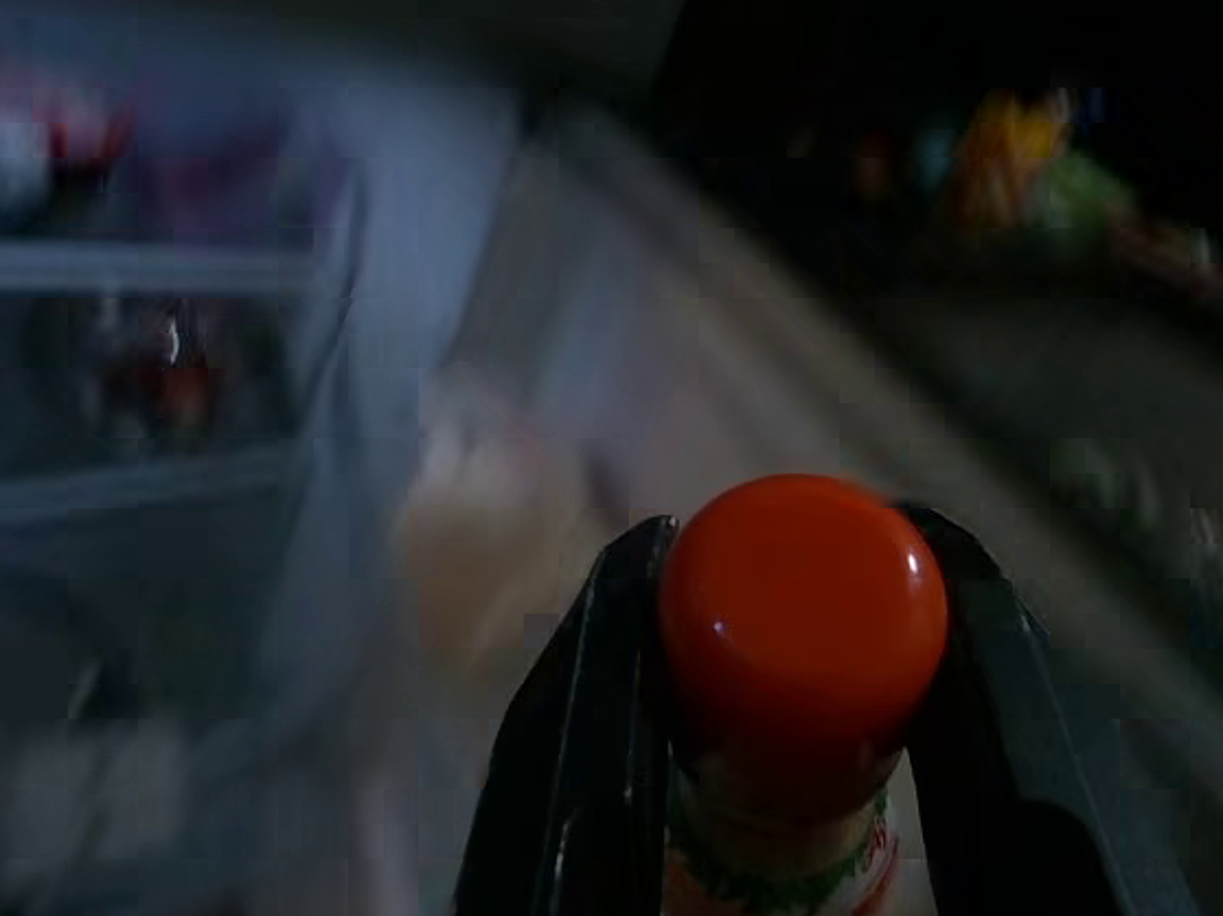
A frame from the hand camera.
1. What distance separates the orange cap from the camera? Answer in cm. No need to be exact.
8 cm.
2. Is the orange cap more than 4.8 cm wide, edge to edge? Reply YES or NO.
NO.
